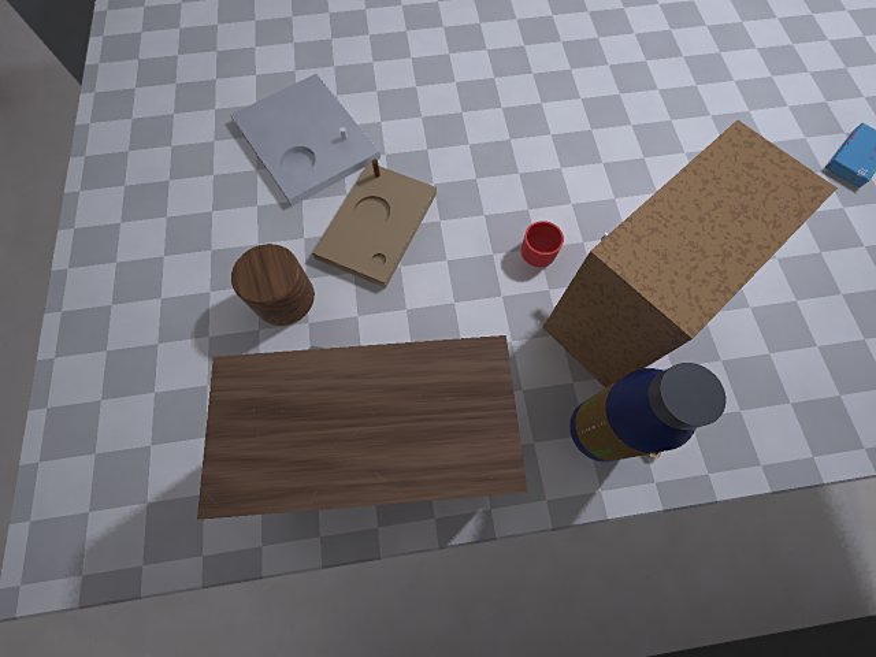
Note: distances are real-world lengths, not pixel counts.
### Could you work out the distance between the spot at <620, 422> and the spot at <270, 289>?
24.2 cm.

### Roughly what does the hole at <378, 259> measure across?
1.2 cm.

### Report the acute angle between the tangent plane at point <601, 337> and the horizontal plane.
90 deg.

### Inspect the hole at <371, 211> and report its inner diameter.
3.1 cm.

